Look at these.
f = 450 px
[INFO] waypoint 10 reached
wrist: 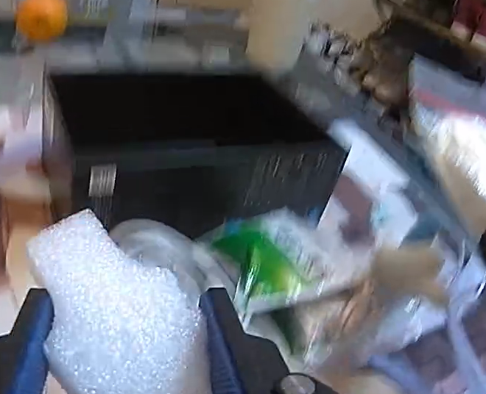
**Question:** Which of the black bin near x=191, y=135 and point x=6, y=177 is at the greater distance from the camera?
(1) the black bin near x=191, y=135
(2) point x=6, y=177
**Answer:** (1)

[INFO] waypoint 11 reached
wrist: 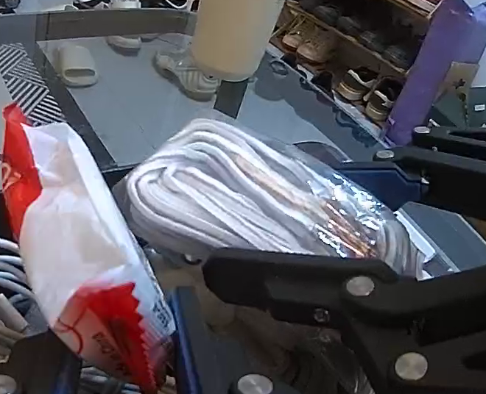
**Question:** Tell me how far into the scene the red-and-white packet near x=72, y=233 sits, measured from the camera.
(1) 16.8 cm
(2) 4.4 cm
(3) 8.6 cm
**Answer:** (3)

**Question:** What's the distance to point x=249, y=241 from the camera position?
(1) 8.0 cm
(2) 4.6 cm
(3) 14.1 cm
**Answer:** (3)

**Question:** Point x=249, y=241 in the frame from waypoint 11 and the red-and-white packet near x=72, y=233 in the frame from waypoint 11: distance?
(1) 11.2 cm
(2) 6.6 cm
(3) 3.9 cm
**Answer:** (2)

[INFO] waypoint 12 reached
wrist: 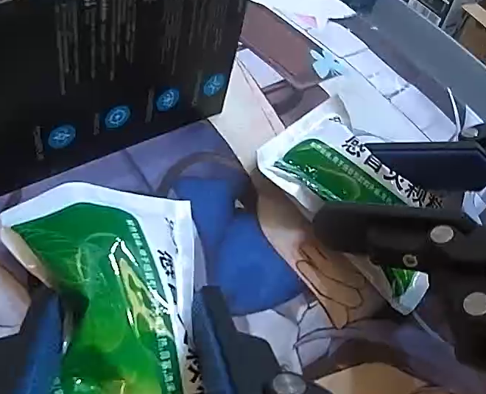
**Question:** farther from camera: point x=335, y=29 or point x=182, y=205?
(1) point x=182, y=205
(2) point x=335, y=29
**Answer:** (2)

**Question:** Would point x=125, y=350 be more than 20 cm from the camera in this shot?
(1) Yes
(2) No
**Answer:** (2)

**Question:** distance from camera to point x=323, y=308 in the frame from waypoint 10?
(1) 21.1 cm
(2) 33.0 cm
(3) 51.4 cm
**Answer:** (1)

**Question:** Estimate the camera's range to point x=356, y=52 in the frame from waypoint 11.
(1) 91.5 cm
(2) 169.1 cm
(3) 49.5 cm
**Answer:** (2)

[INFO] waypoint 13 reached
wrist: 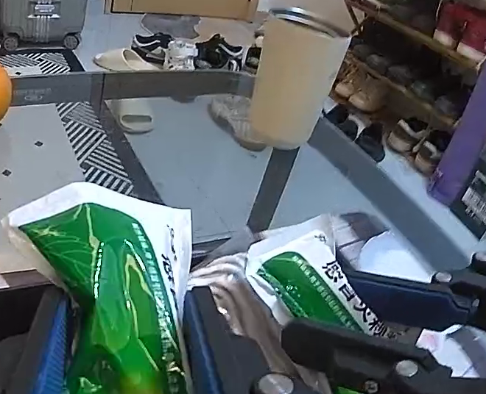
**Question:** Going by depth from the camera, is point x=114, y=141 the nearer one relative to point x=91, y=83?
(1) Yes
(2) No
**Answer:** (1)

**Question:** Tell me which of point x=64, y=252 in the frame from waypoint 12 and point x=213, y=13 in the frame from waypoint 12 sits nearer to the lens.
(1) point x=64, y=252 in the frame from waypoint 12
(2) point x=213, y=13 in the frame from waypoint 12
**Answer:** (1)

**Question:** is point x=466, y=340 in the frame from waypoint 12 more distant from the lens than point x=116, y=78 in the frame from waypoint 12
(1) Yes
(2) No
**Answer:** (2)

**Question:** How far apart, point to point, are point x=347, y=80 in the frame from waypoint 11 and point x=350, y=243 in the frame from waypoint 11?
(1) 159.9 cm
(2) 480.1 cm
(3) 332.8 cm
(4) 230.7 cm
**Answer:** (1)

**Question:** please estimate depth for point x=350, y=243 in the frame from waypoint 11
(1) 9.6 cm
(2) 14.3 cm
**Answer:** (2)

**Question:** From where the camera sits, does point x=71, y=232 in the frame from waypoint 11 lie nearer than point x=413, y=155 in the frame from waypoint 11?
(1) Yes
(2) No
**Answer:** (1)

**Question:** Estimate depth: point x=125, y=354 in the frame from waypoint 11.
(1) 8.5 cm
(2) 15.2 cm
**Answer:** (1)

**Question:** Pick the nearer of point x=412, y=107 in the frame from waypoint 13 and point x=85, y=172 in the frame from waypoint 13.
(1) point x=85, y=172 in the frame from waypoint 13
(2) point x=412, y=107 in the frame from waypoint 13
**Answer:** (1)

